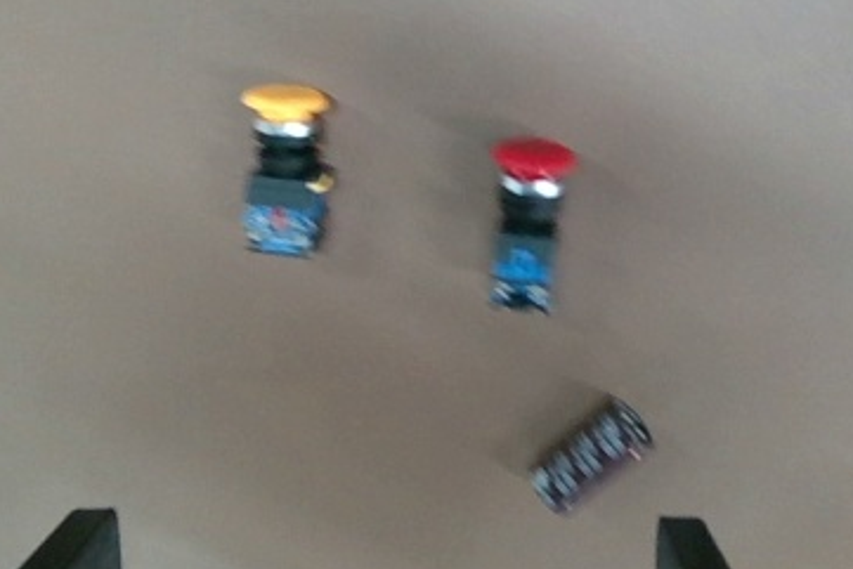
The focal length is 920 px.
1. Hand frame: the button at (530, 216)'s up/down offset from the tool axis?
24 mm up.
2. From the fingertips, how far forward (along the gripper axis) is the button at (530, 216)?
271 mm.
3. You're trying to reach the button at (530, 216). Move left or right?
Right.
